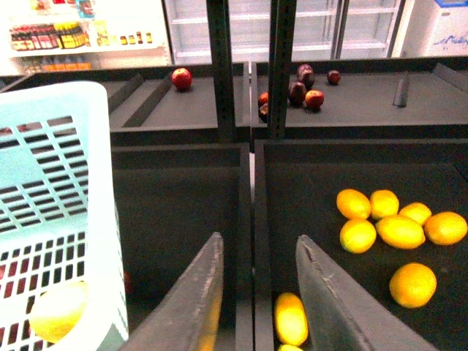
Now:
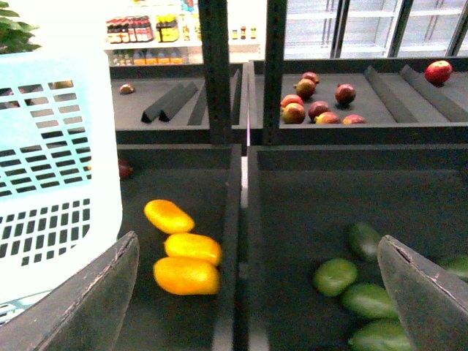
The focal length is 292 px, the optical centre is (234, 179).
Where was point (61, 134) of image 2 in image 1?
[63, 168]
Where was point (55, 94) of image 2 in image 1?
[54, 130]
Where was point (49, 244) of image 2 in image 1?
[54, 281]
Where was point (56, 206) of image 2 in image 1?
[62, 238]
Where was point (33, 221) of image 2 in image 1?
[38, 256]
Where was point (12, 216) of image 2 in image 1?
[18, 250]
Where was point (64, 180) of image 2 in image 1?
[68, 212]
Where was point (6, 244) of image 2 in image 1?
[12, 282]
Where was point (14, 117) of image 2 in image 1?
[14, 155]
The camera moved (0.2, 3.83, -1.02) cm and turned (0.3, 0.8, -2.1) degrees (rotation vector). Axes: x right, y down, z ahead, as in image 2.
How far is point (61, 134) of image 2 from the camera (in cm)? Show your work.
In image 1: (63, 168)
Lens distortion: small
Corrected for the turn = (63, 168) rotated by (-0.3, -0.8, 2.1) degrees = (58, 163)
Disparity in y = 163 - 134 = 29 px
Pixels from centre = 163 - 179 = -16 px
Depth = (focal length × move down - pixels from centre × move ahead) / disparity = (292 × 3.83 - (-16) × (-1.02)) / 29 = (1118.36 - 16.32) / 29 = 1102.04 / 29 = 38.0 cm
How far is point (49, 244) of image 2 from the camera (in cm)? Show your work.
In image 1: (54, 281)
Lens distortion: small
Corrected for the turn = (54, 281) rotated by (-0.3, -0.8, 2.1) degrees = (44, 277)
Disparity in y = 277 - 244 = 33 px
Pixels from centre = 277 - 179 = 98 px
Depth = (focal length × move down - pixels from centre × move ahead) / disparity = (292 × 3.83 - 98 × (-1.02)) / 33 = (1118.36 - (-99.96)) / 33 = 1218.32 / 33 = 36.9 cm
